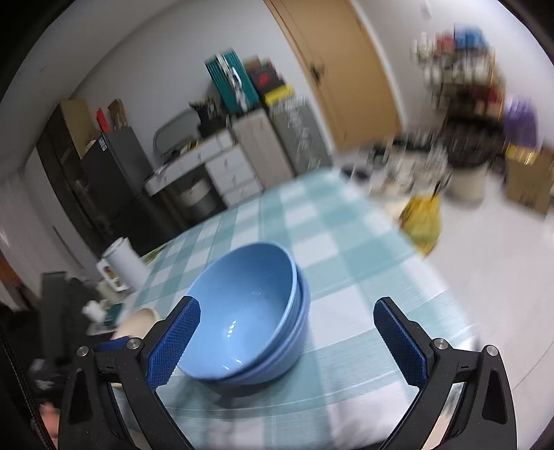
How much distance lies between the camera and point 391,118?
1972mm

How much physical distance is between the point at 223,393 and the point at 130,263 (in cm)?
79.1

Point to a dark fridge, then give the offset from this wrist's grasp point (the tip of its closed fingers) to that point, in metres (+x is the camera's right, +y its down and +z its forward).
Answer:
(114, 166), offset (-1.632, -0.730, 1.304)

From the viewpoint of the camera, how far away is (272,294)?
274 mm

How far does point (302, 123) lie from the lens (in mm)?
1526

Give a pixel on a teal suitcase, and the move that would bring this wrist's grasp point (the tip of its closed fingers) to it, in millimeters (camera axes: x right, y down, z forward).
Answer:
(230, 81), offset (-451, -1304, 1189)

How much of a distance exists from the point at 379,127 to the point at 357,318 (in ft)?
8.082

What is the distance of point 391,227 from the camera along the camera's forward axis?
34.5 cm

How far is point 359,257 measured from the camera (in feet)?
1.067

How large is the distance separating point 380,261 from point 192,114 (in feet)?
7.234

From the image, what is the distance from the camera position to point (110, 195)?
1.592m

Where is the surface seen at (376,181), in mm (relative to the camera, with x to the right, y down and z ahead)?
(652, -424, 1404)

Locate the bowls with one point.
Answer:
(249, 312)

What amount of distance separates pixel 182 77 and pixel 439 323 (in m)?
2.540

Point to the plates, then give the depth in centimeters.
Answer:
(139, 322), 37.6 centimeters

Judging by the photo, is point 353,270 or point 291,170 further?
point 291,170

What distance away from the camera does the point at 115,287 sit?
69.9 cm

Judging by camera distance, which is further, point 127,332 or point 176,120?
point 176,120

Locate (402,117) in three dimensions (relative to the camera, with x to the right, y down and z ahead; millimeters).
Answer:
(1375, -1448, 1938)

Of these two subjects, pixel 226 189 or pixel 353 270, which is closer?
pixel 353 270

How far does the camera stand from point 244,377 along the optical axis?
0.478ft
